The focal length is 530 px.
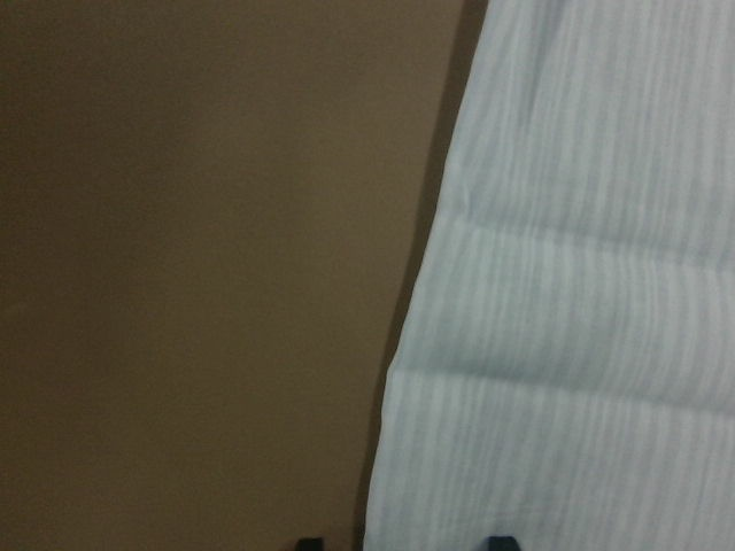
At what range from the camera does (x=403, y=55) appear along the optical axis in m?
0.159

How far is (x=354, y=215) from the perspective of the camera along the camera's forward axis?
0.156 metres

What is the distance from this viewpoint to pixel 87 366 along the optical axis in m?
0.157

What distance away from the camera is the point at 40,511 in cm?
15.5

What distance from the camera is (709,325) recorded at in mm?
146

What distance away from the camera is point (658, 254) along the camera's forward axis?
0.493 feet

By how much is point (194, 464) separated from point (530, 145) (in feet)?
0.435

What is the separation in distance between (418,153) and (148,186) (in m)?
0.081

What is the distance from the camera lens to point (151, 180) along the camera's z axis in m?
0.160

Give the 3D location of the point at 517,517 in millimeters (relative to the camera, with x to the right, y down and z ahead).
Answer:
(40, 65, 145)

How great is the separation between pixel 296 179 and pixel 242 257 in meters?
0.028

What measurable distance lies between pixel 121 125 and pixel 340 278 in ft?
0.268

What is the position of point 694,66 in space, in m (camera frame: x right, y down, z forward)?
(0.094, -0.061, 0.153)

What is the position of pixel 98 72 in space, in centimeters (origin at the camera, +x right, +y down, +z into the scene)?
(-8.3, -6.3, 16.4)

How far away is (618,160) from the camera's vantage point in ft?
0.498

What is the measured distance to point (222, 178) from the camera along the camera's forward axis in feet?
0.522

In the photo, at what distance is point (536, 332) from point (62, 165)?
0.148 meters
